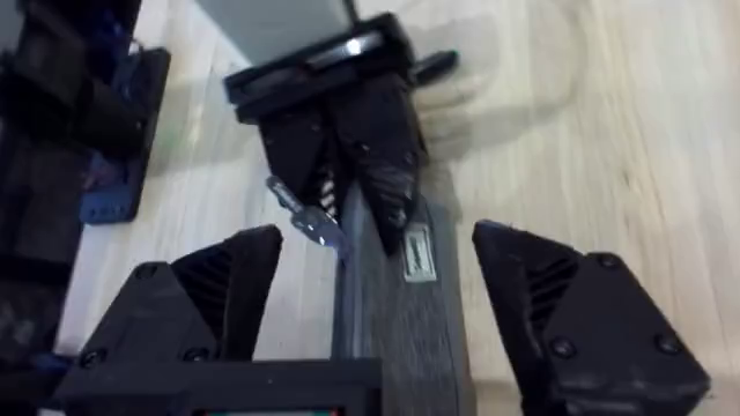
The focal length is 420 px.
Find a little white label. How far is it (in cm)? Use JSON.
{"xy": [420, 272], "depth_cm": 26.2}
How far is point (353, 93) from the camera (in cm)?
22.7
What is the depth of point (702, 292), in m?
0.25
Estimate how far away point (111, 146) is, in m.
0.43
